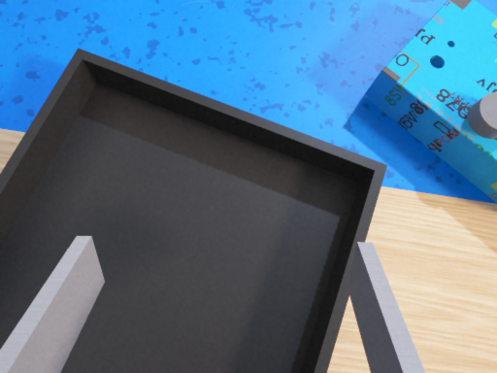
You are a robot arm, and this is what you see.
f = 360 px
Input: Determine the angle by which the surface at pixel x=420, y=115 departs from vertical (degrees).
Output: 0
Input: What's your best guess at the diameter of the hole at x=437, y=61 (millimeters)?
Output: 8
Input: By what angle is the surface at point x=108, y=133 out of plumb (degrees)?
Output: 90
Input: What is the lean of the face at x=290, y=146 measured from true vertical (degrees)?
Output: 0
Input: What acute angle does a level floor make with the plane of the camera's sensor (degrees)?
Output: 16
